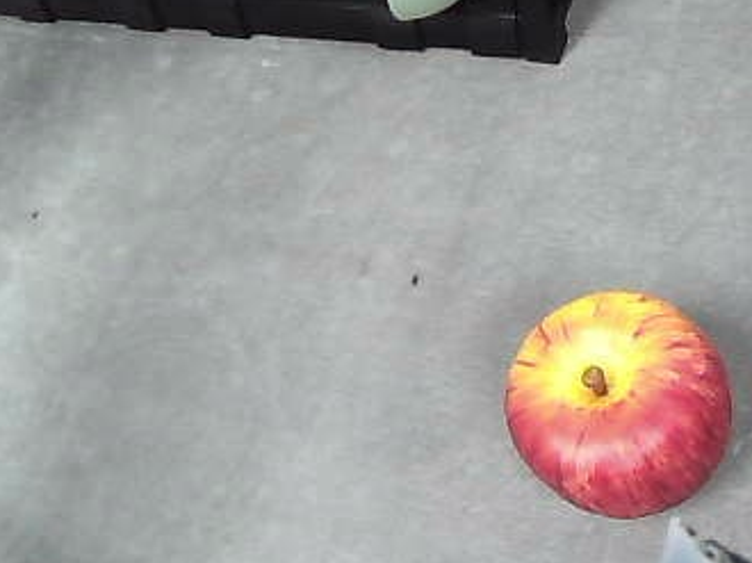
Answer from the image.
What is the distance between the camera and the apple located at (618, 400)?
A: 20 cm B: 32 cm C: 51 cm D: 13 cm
B
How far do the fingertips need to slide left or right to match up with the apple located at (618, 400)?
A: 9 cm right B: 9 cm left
A
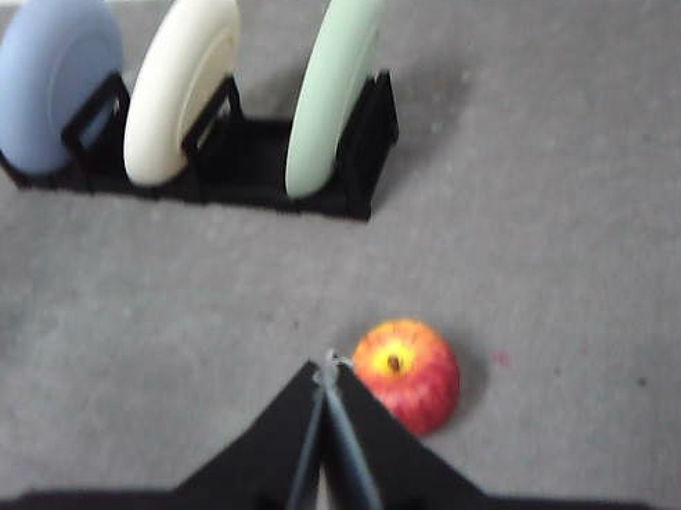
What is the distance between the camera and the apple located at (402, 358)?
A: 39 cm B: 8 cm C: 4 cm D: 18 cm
A
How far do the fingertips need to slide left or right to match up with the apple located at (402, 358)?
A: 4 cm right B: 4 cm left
A
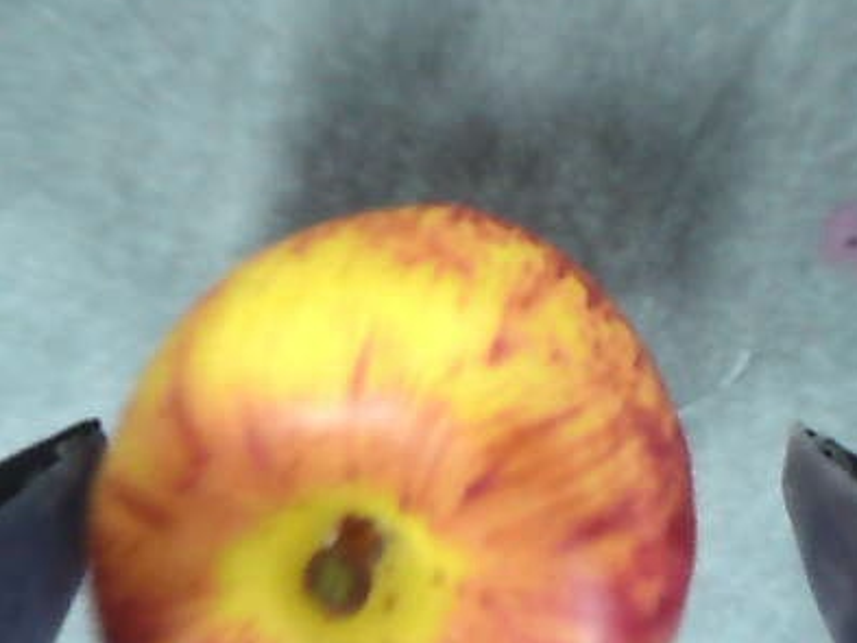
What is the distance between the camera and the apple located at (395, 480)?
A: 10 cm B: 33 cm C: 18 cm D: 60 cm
A
